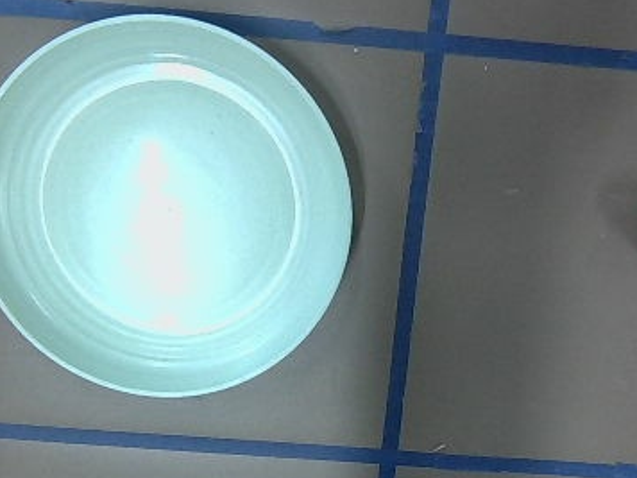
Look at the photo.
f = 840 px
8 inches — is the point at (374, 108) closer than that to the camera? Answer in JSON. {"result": false}
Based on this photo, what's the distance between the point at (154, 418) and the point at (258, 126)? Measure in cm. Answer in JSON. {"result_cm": 18.1}
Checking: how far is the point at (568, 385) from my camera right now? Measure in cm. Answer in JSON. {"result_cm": 47.8}
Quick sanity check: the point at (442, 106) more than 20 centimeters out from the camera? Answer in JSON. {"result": true}
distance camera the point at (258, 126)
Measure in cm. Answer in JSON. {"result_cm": 44.2}
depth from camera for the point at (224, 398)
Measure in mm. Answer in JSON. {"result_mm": 484}
